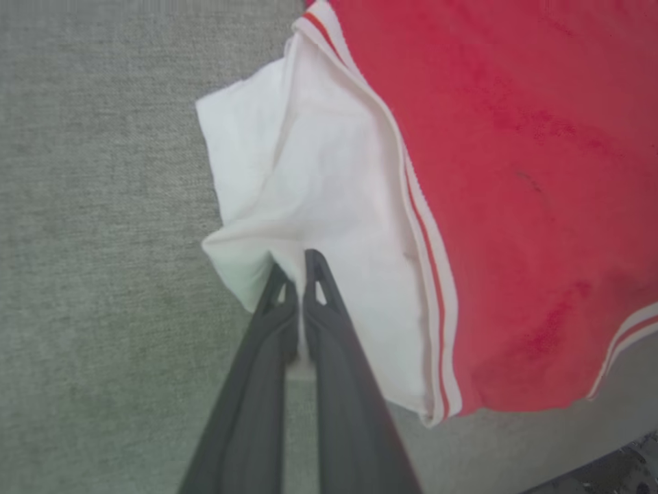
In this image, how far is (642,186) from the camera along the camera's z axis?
7.10 inches

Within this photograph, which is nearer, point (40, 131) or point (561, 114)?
point (40, 131)

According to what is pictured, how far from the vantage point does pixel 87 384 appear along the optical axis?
0.10m

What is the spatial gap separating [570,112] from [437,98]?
80 mm

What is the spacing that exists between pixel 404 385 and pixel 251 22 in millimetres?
159

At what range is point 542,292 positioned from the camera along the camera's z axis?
154 millimetres

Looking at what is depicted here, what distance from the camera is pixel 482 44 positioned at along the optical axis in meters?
0.16

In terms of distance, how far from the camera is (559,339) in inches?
6.05

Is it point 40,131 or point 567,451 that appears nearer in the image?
point 40,131

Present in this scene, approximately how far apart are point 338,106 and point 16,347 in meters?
0.14

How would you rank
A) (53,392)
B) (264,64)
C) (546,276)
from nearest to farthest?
1. (53,392)
2. (264,64)
3. (546,276)

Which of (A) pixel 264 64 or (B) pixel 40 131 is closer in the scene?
(B) pixel 40 131

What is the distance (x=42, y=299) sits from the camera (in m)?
0.10

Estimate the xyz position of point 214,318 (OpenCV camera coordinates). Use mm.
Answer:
(-41, 25, 117)

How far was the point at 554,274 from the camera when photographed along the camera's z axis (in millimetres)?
157

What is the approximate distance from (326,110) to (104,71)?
8.3 cm

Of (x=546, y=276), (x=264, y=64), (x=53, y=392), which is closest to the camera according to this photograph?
(x=53, y=392)

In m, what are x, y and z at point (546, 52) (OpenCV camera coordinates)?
(0.116, -0.104, 0.173)

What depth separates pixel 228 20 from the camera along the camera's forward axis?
12.9 centimetres

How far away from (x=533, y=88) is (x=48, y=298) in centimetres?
22.7

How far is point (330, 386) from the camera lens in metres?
0.07

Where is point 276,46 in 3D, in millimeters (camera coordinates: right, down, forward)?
(-22, -82, 133)

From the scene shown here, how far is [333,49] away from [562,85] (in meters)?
0.14
